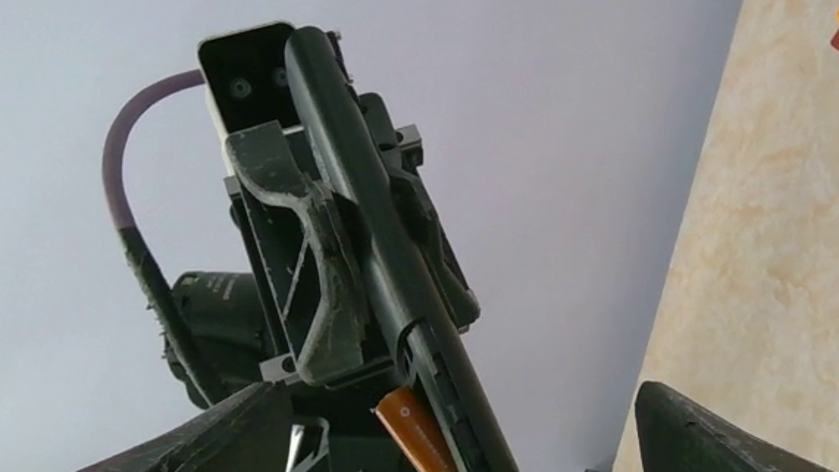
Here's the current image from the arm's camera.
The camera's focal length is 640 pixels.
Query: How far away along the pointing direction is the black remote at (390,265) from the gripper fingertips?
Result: 0.016m
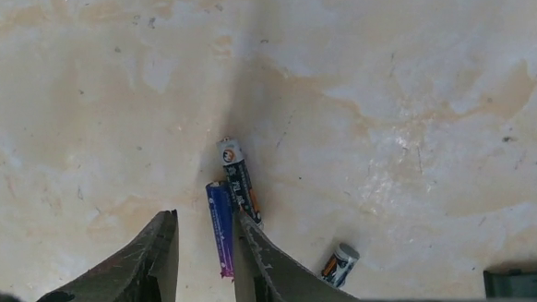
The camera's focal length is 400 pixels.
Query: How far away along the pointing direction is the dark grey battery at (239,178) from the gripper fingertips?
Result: 0.023m
